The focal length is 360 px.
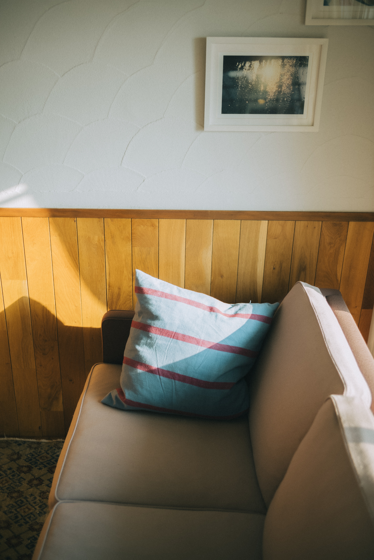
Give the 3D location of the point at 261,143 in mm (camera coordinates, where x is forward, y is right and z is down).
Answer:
(1419, 294, -542)

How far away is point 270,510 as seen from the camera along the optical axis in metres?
0.83

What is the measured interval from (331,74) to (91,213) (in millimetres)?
1074

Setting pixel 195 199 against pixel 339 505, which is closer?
pixel 339 505

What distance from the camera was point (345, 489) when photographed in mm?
612

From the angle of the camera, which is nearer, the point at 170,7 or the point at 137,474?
the point at 137,474

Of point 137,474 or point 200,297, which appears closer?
point 137,474

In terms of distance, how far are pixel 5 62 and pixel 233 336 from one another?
132 cm

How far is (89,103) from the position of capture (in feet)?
4.52

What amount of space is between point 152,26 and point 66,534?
1.60 m

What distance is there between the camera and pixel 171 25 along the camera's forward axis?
130 cm

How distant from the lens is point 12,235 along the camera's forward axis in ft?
4.96

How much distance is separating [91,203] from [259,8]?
0.95m

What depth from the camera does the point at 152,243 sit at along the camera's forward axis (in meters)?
1.52

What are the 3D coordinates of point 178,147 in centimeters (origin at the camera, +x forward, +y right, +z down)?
(142, -3, -53)

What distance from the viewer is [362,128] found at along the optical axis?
141 cm

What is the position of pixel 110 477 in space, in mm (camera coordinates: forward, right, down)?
(985, -212, 545)

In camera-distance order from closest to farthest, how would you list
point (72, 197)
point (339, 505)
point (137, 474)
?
point (339, 505) < point (137, 474) < point (72, 197)

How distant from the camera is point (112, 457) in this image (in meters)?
1.04

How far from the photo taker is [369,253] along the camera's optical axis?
155cm

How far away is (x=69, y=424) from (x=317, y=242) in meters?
1.46

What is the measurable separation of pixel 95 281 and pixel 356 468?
4.03 feet

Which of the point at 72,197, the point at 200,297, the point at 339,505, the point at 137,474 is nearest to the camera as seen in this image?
the point at 339,505
